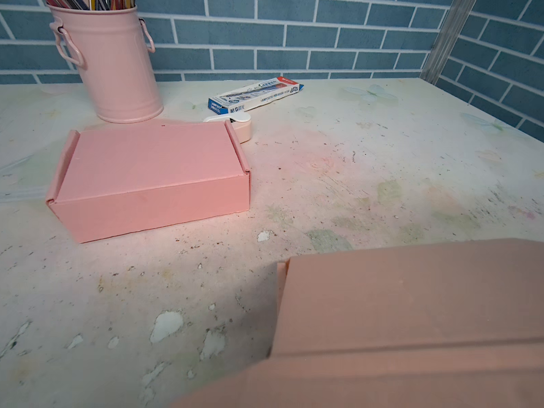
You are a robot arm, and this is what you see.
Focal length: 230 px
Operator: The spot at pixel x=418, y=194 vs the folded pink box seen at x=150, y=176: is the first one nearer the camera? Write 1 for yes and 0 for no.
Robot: 0
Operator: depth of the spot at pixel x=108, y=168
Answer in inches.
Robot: Approx. 8.1 in.
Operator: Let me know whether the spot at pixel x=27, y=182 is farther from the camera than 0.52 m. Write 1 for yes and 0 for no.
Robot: 0
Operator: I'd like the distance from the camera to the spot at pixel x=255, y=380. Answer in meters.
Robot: Approx. 0.072 m.
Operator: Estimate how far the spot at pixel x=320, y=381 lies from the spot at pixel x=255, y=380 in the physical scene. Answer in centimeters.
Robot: Approx. 2.6 cm.
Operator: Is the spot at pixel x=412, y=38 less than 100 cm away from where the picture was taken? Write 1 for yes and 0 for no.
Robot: 1
